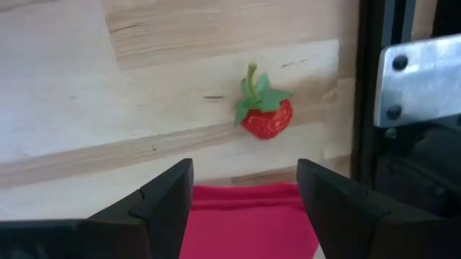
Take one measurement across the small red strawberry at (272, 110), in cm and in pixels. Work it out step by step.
Physical size ≈ 3.5 cm
Edges: (243, 92), (289, 121)
Size in pixels = √((289 − 243)² + (121 − 92)²) = 54 px
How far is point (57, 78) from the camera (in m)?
0.136
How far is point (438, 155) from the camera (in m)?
0.126
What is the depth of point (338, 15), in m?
0.145
